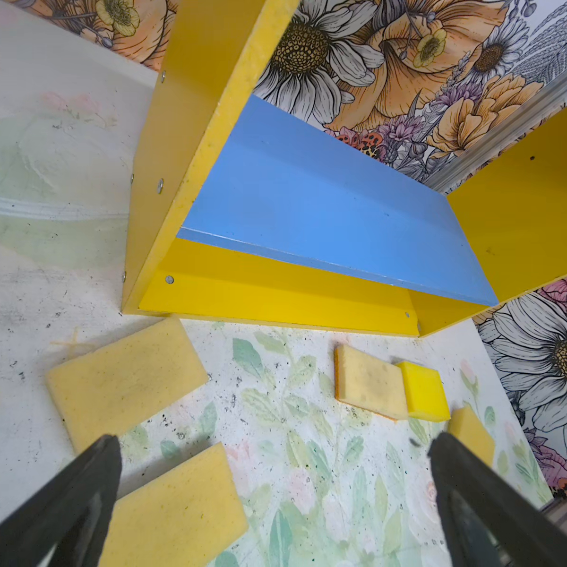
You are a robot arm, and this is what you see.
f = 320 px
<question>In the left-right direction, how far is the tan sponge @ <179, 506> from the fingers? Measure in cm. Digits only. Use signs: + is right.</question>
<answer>-7.5</answer>
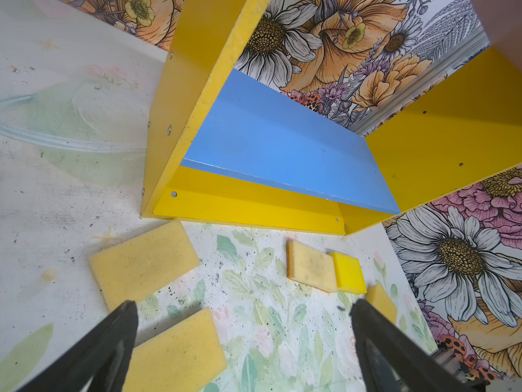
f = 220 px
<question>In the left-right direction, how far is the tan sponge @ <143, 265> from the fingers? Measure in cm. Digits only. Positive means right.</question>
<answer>-12.3</answer>
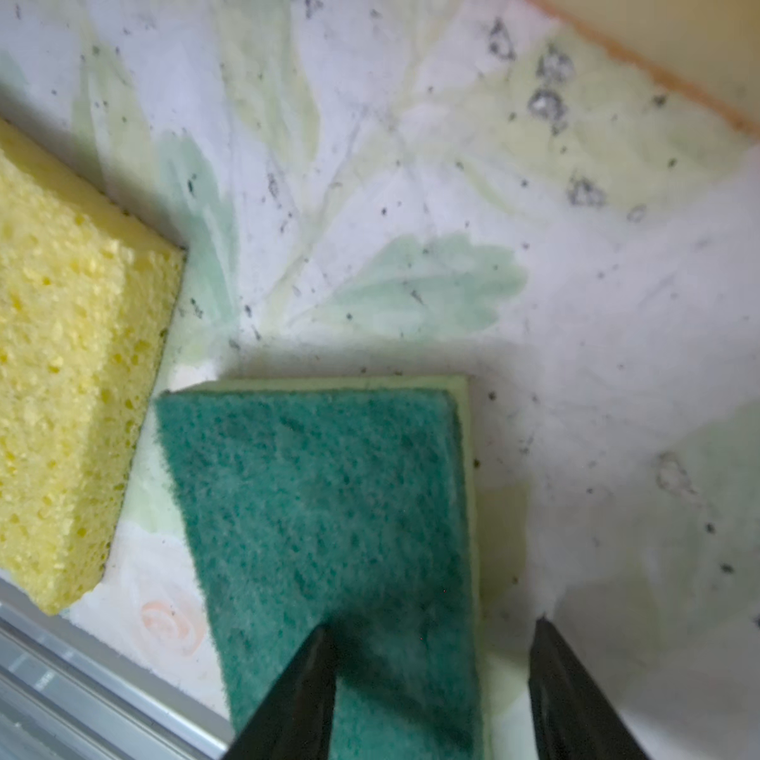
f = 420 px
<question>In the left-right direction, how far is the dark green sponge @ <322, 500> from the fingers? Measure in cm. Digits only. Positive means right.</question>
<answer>-2.1</answer>
